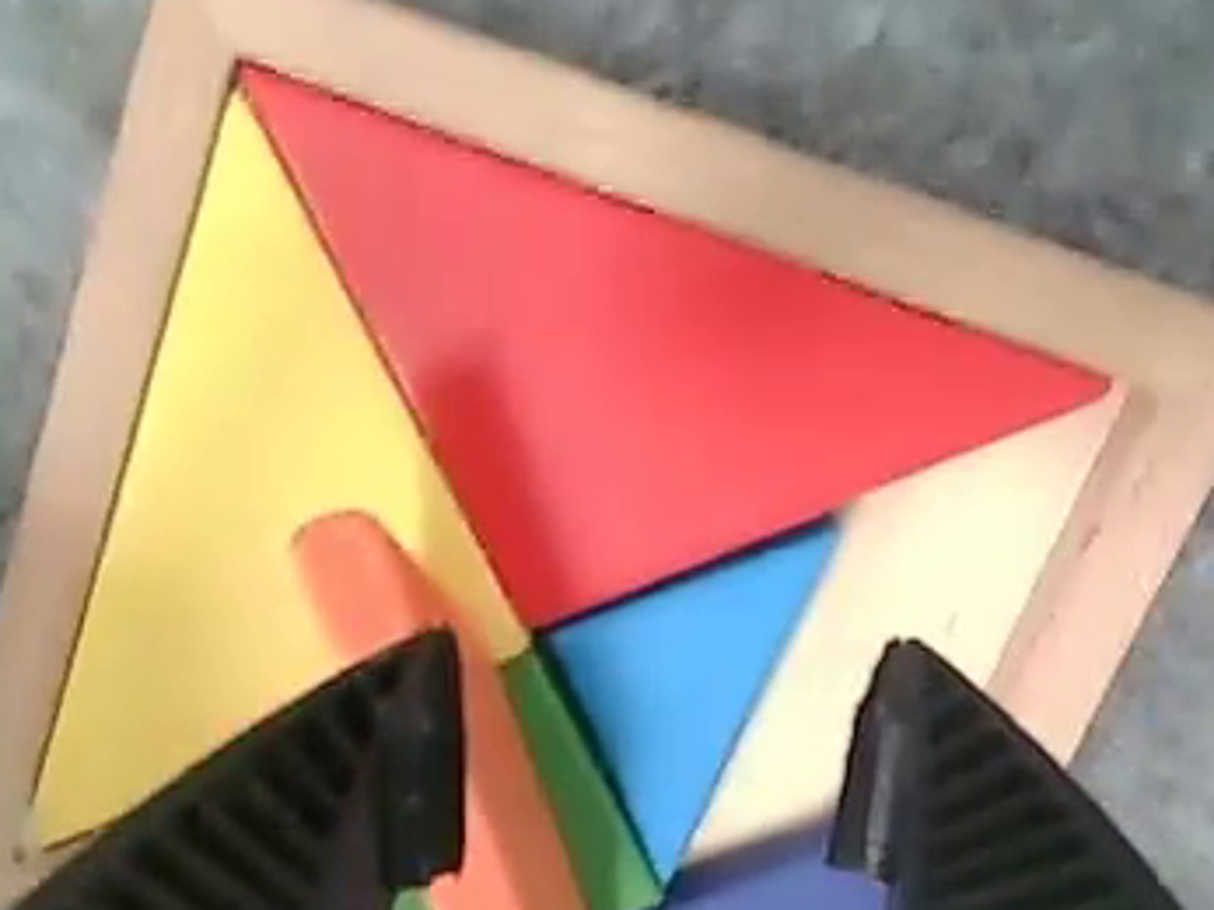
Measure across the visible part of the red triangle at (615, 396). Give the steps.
Real span ≈ 4.7 cm
Opposite edges: (535, 623), (678, 221)
Apparent span = √((678 - 535)² + (623 - 221)²) = 427 px
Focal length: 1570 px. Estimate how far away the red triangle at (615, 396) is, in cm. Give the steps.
Depth = focal length · real span / apparent span = 1570 · 4.7 / 427 = 17.3 cm
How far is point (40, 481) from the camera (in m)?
0.178
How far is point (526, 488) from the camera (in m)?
0.172
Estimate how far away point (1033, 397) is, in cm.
16.5
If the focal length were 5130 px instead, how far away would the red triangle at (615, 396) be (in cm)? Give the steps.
Depth = focal length · real span / apparent span = 5130 · 4.7 / 427 = 56.5 cm
